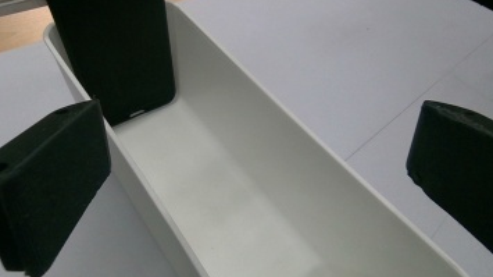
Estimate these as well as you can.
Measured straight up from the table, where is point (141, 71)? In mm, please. 45mm.
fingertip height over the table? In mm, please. 141mm.
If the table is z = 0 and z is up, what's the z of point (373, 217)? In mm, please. 80mm.
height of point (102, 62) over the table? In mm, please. 63mm.
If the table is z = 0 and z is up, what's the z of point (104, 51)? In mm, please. 71mm.
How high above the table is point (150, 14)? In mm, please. 89mm.
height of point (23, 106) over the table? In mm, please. 0mm.
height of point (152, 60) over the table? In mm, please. 52mm.
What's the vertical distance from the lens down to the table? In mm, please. 223mm.
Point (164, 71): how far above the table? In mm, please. 38mm.
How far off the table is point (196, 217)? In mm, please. 0mm.
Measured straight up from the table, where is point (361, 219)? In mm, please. 72mm.
